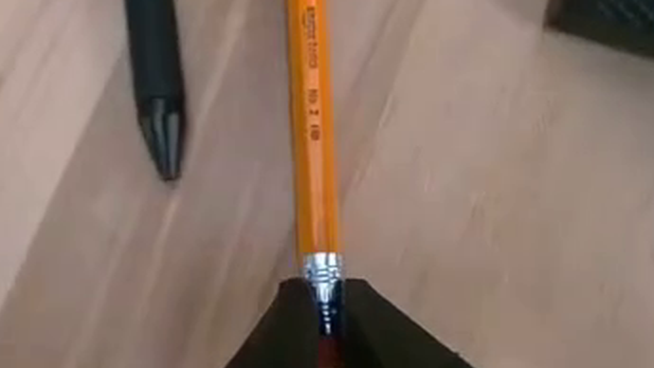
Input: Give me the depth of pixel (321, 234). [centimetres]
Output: 11 cm
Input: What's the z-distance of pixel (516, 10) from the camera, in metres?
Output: 0.13 m
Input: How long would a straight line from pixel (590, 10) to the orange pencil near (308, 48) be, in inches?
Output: 2 in
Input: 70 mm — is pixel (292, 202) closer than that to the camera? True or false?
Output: false
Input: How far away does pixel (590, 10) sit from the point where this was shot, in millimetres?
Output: 125 mm
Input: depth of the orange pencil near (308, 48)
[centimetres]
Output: 12 cm
